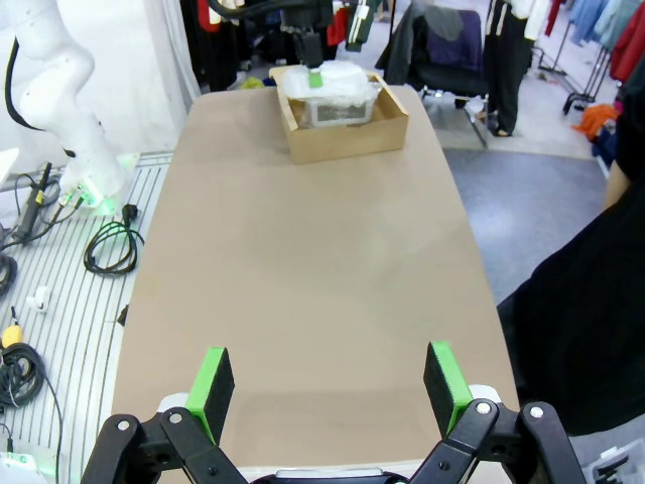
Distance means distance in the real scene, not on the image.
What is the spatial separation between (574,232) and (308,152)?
72.80 inches

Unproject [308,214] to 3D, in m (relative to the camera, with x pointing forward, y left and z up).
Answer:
(0.656, 0.026, 0.063)

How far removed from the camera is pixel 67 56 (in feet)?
1.826

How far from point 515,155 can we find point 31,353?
8.544 feet

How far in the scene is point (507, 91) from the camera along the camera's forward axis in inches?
79.69

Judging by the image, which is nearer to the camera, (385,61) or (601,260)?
(601,260)

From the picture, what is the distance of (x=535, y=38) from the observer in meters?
1.627

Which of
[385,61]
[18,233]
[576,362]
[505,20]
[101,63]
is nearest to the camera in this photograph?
[576,362]

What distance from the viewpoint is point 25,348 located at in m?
0.582

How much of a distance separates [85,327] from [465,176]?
1.992m

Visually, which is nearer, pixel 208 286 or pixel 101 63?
pixel 208 286

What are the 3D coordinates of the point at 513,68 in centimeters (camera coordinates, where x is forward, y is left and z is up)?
(187.6, -117.6, 112.2)

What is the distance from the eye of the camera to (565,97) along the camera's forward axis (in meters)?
2.760

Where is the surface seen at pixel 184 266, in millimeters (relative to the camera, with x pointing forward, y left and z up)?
(591, 234, -29)

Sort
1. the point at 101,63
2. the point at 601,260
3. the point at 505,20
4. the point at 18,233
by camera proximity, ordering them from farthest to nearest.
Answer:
the point at 505,20
the point at 101,63
the point at 18,233
the point at 601,260

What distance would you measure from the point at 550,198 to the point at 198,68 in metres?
2.575

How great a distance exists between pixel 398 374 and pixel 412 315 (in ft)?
0.318

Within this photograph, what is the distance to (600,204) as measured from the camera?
76.94 inches

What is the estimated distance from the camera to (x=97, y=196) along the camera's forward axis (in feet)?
2.689

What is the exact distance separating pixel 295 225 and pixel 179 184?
0.883ft

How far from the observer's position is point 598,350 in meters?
0.422

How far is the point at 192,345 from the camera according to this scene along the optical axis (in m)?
0.510

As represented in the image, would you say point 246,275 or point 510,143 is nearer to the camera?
point 246,275
